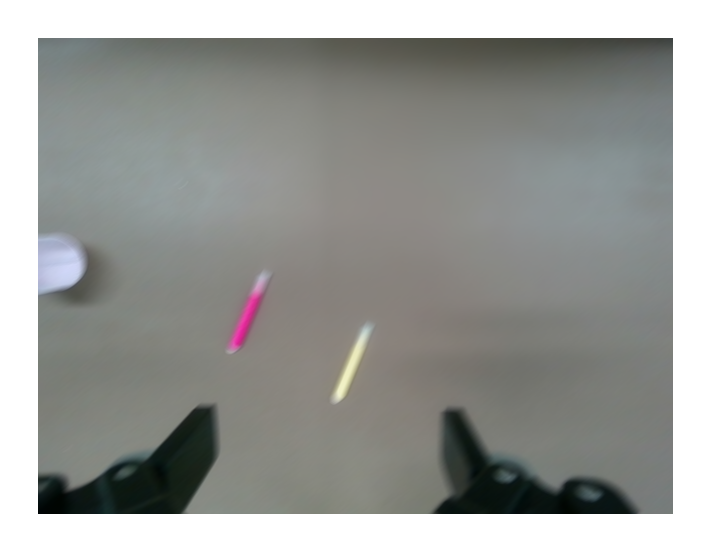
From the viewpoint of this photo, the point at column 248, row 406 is 0.620 m away.
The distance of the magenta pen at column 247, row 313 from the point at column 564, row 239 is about 0.507 m.
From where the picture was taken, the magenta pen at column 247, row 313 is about 0.596 m away.
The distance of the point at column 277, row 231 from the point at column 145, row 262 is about 0.211 m.
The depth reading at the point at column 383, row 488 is 0.642 m.
